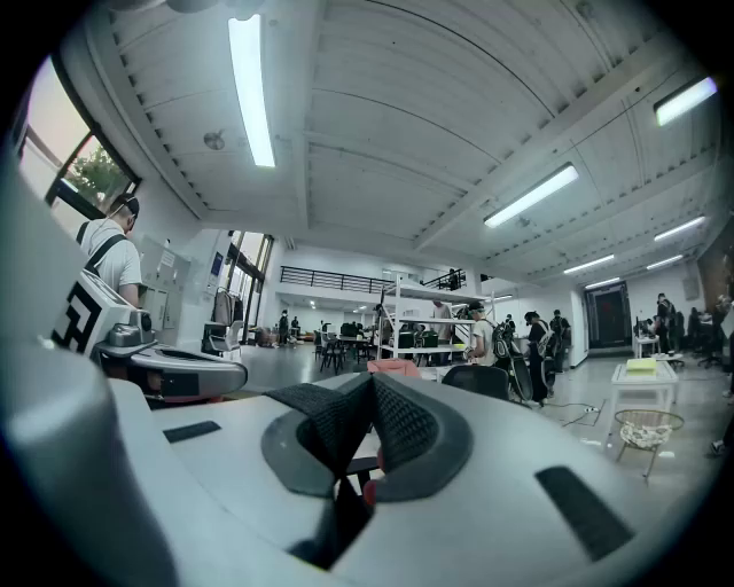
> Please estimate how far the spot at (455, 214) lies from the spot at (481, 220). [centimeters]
Approx. 62 centimeters.
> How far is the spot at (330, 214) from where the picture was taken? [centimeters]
Approx. 253 centimeters.
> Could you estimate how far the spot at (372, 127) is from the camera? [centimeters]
Approx. 119 centimeters.
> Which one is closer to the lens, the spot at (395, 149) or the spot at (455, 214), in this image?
The spot at (395, 149).
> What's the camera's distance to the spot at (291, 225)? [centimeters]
Approx. 261 centimeters.
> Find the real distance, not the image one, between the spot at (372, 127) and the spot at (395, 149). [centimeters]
Approx. 31 centimeters.
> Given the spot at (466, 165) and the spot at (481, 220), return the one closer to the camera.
The spot at (466, 165).
